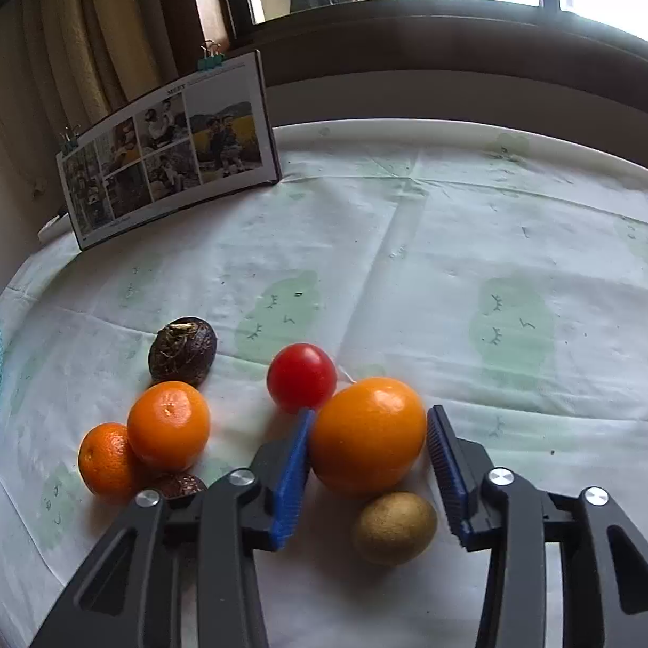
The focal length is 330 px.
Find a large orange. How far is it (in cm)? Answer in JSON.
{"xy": [369, 436], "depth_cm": 9.4}
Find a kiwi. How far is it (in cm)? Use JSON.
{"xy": [394, 529], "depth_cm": 8.5}
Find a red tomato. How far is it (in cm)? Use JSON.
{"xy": [301, 377], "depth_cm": 12.3}
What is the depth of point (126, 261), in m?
0.244
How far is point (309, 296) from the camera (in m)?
0.180
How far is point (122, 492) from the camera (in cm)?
9.6
